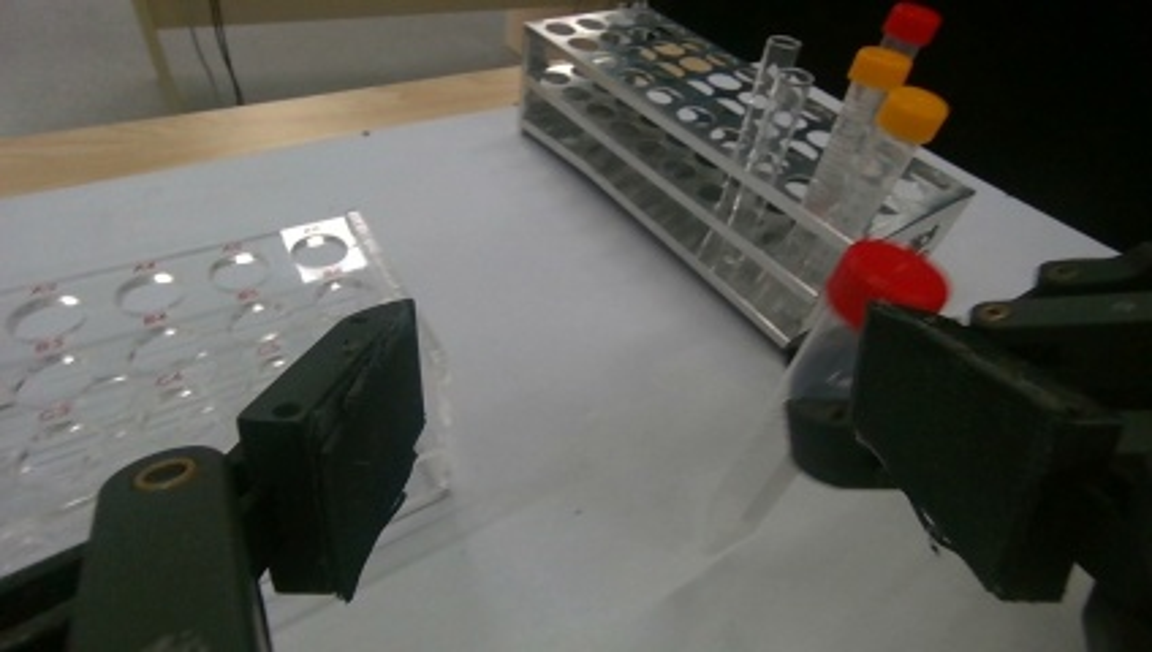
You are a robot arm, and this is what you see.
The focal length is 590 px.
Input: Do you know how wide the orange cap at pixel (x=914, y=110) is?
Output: 1.9 cm
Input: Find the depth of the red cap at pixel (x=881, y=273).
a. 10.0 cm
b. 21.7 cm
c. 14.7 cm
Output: a. 10.0 cm
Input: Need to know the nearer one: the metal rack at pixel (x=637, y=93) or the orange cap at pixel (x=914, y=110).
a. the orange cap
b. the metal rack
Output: a. the orange cap
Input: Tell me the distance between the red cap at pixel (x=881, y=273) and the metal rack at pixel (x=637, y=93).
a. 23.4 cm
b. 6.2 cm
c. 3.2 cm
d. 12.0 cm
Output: a. 23.4 cm
